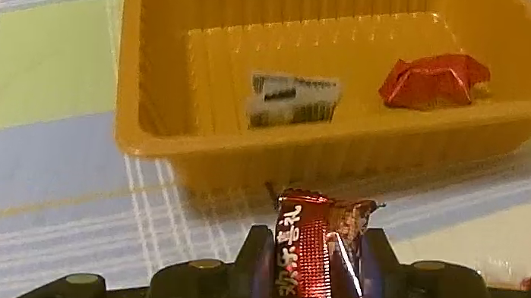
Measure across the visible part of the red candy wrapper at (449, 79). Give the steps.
Real size ~ 7.3 cm
Edges: (381, 85), (489, 77)
Size in the image = sqrt((489 - 381)**2 + (85 - 77)**2) = 108 px
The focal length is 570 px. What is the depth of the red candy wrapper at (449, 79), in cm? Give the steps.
Depth = focal length * real size / size in the image = 570 * 7.3 / 108 = 38.5 cm
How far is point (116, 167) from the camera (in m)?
0.321
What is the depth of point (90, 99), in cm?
36.2
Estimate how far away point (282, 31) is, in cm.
43.4
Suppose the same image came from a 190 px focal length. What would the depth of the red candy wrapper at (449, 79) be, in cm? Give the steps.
Depth = focal length * real size / size in the image = 190 * 7.3 / 108 = 12.8 cm
